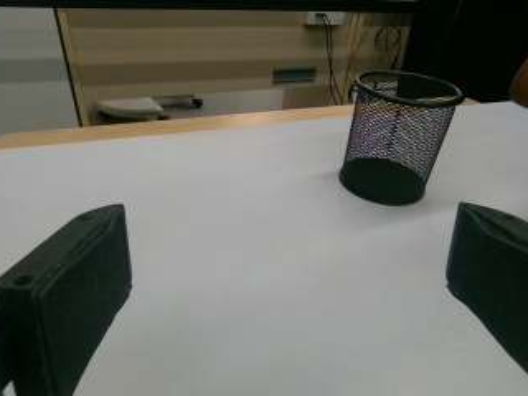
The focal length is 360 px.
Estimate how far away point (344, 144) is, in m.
0.433
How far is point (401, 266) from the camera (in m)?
0.258
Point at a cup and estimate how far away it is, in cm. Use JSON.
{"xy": [393, 137], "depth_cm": 29.5}
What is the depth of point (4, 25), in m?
1.106
